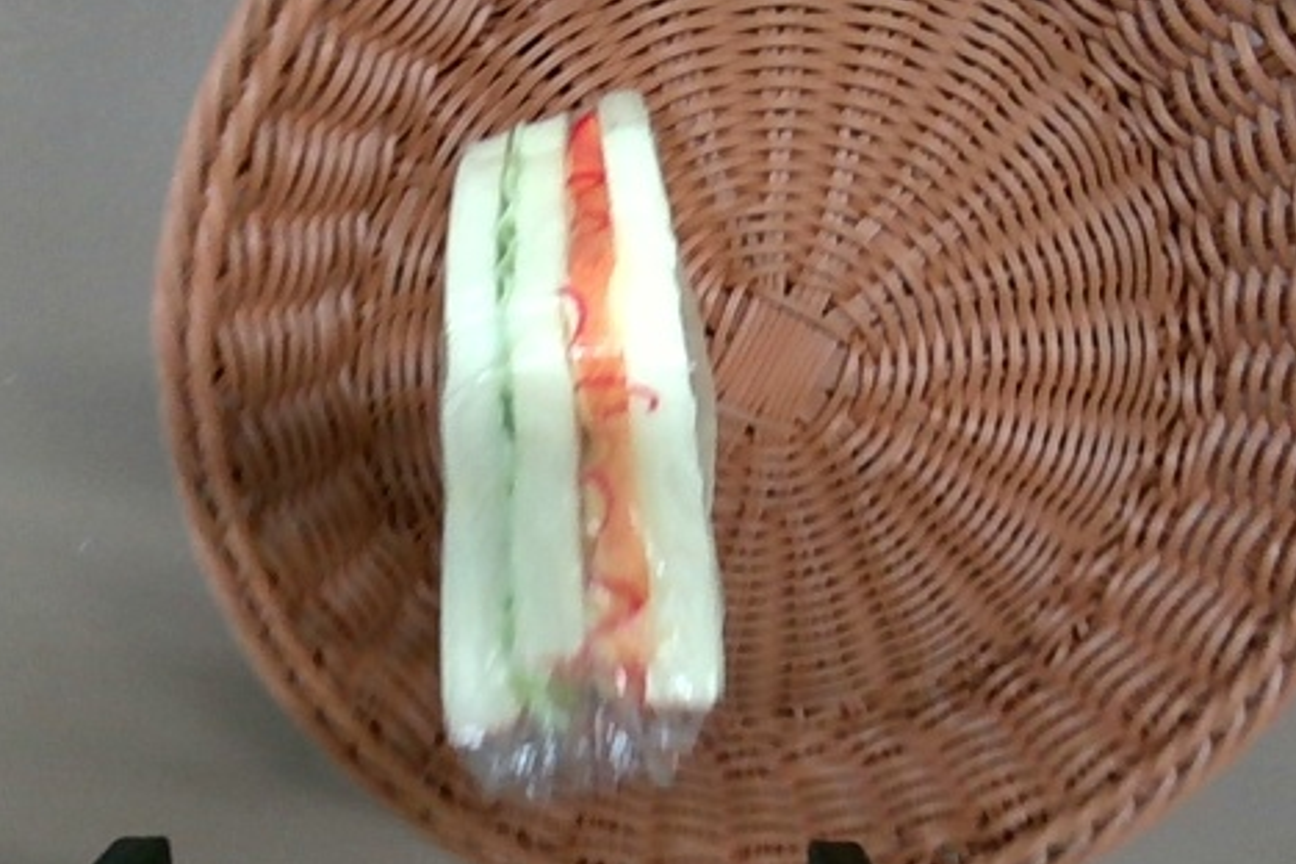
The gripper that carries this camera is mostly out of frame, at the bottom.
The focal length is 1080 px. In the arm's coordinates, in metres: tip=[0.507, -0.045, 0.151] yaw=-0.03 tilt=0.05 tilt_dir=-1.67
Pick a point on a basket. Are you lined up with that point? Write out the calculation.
Basket: at (1017, 386)
Going straight down, the gripper lands at: (508, 775)
Error right in the picture ≈ 0.128 m
Error up in the picture ≈ 0.057 m
Picture right, in the arm's axes = (cos(yaw), sin(yaw)) = (cos(-0.03), sin(-0.03)) = (1.000, -0.030)
Picture up, in the arm's axes = (-sin(yaw), cos(yaw)) = (0.030, 1.000)
Move = error right × picture right + error up × picture up = 0.128 × (1.000, -0.030) + 0.057 × (0.030, 1.000) = (0.130, 0.053) m
Goal = tip + move = (0.507, -0.045) + (0.130, 0.053) = (0.637, 0.008) m
Length of the move = √(0.130² + 0.053²) = 0.140 m
Lined up (within 0.02 m)? 0.140 ≥ 0.02, so no
